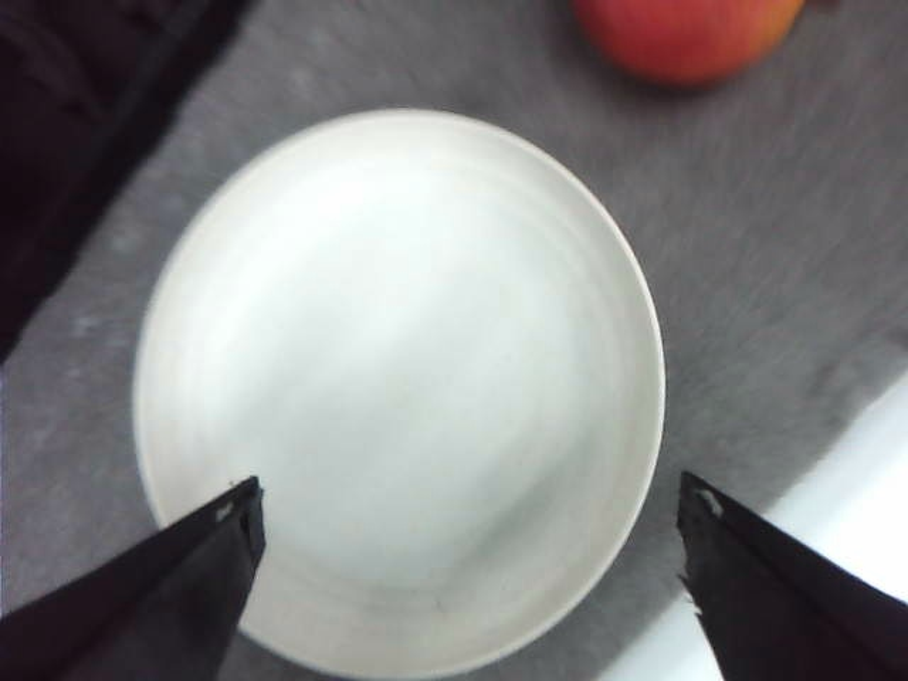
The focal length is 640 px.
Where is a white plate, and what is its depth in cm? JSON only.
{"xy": [402, 327], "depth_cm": 25.9}
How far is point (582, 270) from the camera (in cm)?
23.3
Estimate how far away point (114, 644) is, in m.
0.08
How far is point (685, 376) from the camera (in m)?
0.23
